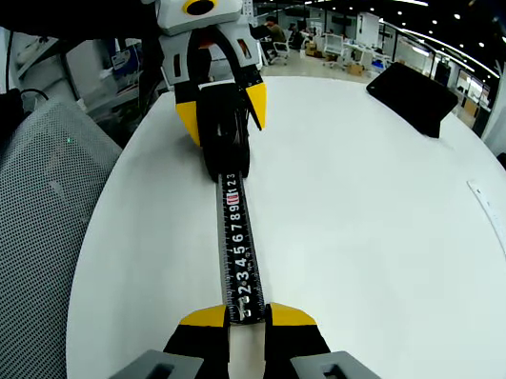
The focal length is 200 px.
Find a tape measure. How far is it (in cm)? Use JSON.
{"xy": [244, 301], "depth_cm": 11.9}
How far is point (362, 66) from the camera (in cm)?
276.2
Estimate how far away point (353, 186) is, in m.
0.189
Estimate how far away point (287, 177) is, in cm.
20.8
